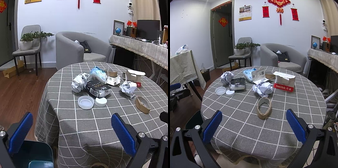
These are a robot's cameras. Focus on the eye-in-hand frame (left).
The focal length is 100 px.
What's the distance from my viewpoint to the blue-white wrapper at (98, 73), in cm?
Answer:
33.9 cm
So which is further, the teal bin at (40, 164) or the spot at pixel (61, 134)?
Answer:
the teal bin at (40, 164)
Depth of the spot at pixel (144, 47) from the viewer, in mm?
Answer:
959 mm
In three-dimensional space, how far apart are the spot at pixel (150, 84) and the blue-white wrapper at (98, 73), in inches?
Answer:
10.8 in
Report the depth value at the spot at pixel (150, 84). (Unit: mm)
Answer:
392 mm
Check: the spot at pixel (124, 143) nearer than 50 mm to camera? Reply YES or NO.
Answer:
NO
